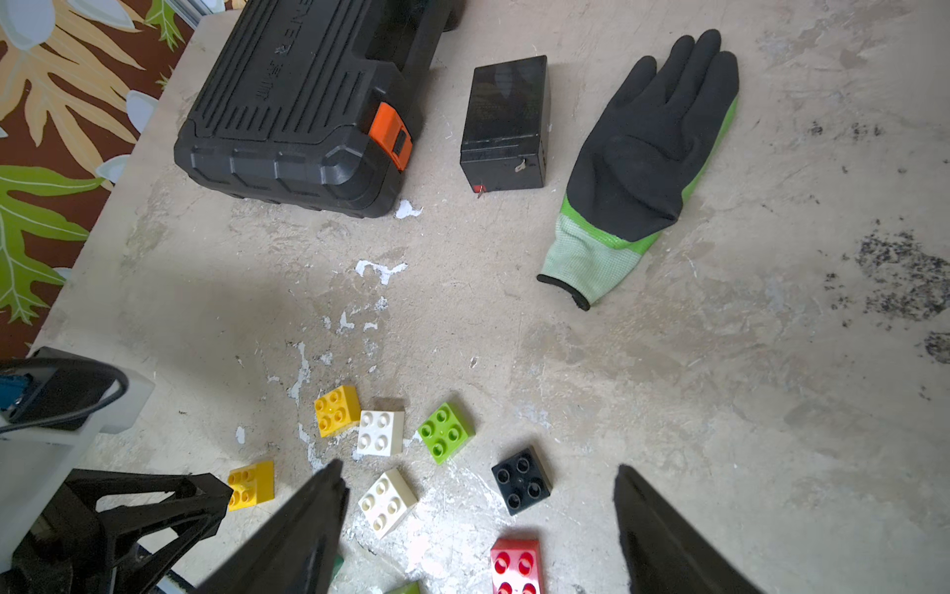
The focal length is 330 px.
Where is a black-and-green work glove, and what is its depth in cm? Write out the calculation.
Pixel: (661, 126)
Edges: (569, 292), (713, 29)
Span in pixels = √((713 - 569)² + (292 - 29)²) = 300 px
Actual span ≈ 24.4 cm
Distance from the camera = focal length × actual span / span in pixels = 330 × 24.4 / 300 = 26.8 cm
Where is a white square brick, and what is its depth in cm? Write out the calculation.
Pixel: (381, 423)
Edges: (359, 431), (402, 434)
Span in pixels = √((402 - 359)² + (434 - 431)²) = 43 px
Actual span ≈ 3.6 cm
Distance from the camera = focal length × actual span / span in pixels = 330 × 3.6 / 43 = 27.6 cm
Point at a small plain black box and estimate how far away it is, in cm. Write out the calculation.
Pixel: (502, 159)
Edges: (465, 121), (548, 126)
Span in pixels = √((548 - 465)² + (126 - 121)²) = 83 px
Actual span ≈ 7.3 cm
Distance from the camera = focal length × actual span / span in pixels = 330 × 7.3 / 83 = 29.0 cm
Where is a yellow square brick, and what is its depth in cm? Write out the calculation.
Pixel: (338, 409)
Edges: (328, 393), (346, 427)
Span in pixels = √((346 - 328)² + (427 - 393)²) = 38 px
Actual span ≈ 3.2 cm
Distance from the camera = focal length × actual span / span in pixels = 330 × 3.2 / 38 = 27.8 cm
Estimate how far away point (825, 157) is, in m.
0.252
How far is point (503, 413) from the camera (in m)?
0.271
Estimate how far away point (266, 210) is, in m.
0.420
